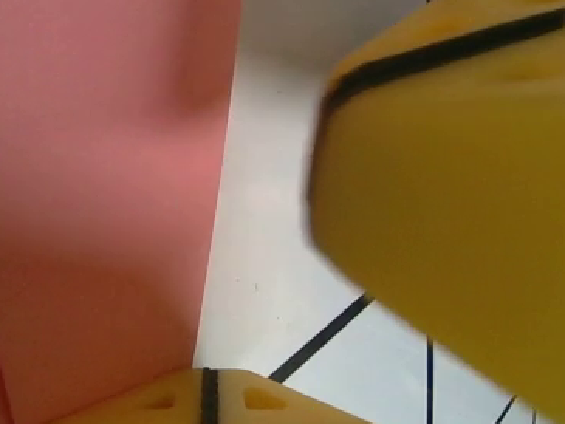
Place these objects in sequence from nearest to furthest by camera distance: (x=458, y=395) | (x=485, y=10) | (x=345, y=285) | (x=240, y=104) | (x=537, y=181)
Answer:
1. (x=537, y=181)
2. (x=485, y=10)
3. (x=240, y=104)
4. (x=345, y=285)
5. (x=458, y=395)

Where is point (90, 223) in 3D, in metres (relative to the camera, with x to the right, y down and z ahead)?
(-0.022, 0.001, 0.069)

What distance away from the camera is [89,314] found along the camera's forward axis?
0.073m

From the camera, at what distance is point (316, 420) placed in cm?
7.6

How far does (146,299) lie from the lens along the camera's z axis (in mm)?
80

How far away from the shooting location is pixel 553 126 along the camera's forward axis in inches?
1.73

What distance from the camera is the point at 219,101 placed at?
0.266ft

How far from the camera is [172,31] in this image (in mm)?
71

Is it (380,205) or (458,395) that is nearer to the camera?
(380,205)

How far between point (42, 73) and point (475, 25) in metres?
0.044

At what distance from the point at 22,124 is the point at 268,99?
48 millimetres

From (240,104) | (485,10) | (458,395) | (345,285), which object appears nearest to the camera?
(485,10)

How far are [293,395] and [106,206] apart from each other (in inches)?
1.38

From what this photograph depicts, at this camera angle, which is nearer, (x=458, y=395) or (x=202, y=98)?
(x=202, y=98)

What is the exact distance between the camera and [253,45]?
0.093m

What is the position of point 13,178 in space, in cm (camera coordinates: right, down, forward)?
(-2.8, -0.3, 6.0)

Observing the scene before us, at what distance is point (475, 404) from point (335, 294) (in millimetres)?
113

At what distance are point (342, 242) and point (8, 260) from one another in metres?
0.035

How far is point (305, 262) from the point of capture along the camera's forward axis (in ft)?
0.385

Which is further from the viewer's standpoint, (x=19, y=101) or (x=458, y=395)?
(x=458, y=395)

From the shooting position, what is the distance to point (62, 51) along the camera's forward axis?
6.0 centimetres

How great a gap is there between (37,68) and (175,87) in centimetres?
1.9

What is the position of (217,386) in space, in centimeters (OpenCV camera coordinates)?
(-0.9, 2.3, 8.4)
